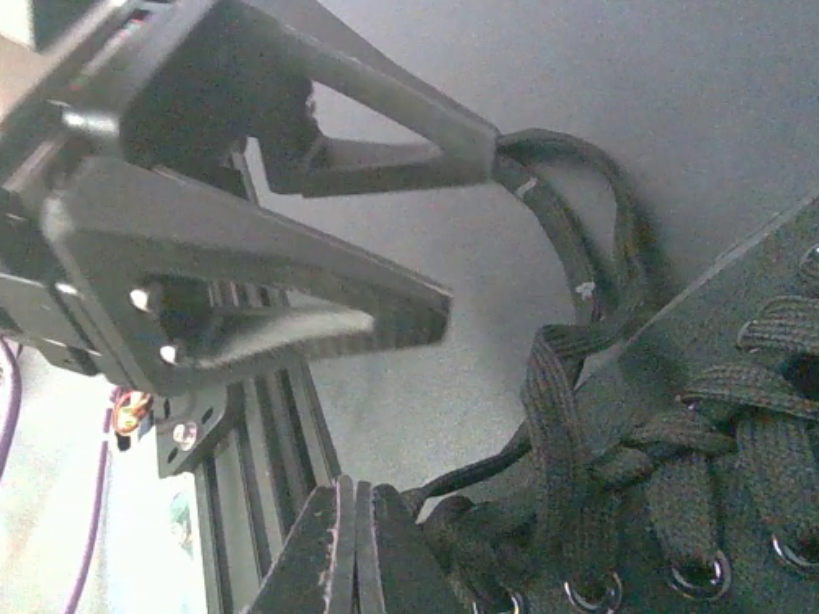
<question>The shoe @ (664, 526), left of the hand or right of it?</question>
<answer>Right, as far as I can tell.</answer>
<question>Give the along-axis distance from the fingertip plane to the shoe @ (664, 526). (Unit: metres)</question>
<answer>About 0.006 m.</answer>
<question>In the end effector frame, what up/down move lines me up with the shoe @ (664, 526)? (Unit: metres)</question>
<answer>A correction of 0.008 m down.</answer>
